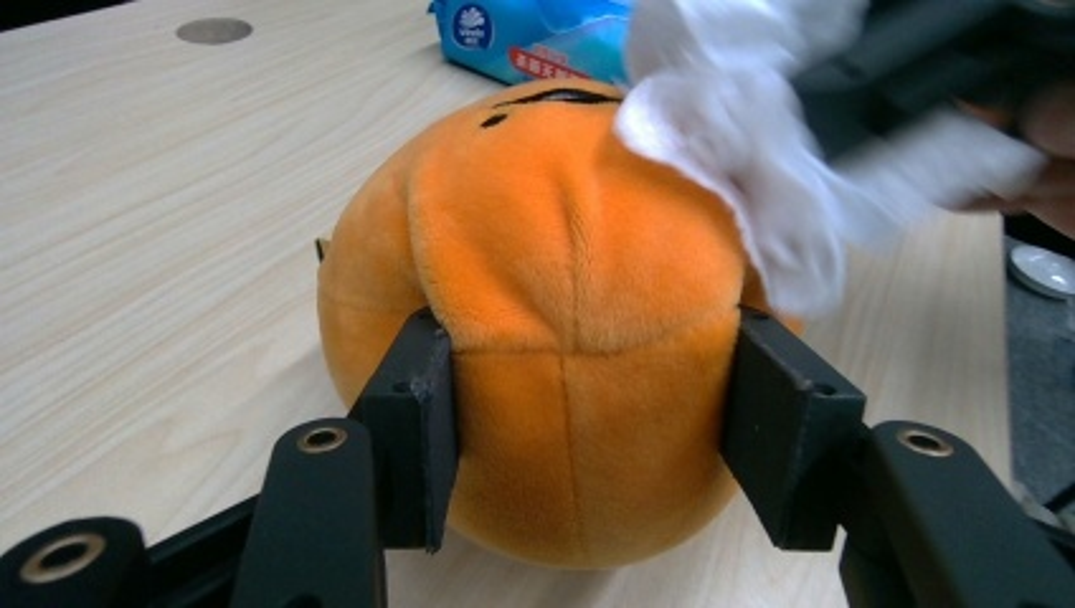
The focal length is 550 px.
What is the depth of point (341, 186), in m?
0.280
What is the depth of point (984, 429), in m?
0.213
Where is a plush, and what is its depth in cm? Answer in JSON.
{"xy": [515, 226], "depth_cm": 8.3}
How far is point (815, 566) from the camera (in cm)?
17.0
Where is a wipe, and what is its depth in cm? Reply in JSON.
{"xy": [718, 54], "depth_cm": 9.1}
